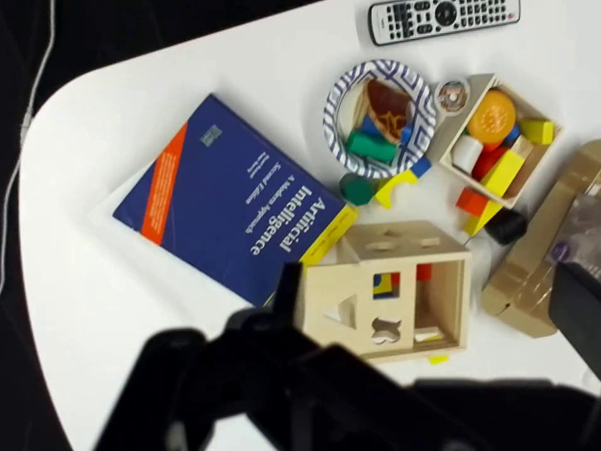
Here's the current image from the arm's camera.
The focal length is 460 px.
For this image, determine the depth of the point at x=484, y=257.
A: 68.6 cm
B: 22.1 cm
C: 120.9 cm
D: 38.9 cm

A

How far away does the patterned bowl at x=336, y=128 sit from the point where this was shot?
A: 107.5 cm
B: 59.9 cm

B

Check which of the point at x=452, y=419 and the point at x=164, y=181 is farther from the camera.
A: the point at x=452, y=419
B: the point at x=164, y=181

B

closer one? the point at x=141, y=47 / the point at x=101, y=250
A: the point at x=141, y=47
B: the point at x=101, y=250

B

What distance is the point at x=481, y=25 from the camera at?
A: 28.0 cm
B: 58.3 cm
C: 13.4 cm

B

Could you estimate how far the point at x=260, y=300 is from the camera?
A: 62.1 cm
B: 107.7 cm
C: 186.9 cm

A

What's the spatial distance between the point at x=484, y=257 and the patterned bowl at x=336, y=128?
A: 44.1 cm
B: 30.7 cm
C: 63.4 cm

B

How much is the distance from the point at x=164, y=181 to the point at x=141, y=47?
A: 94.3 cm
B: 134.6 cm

A

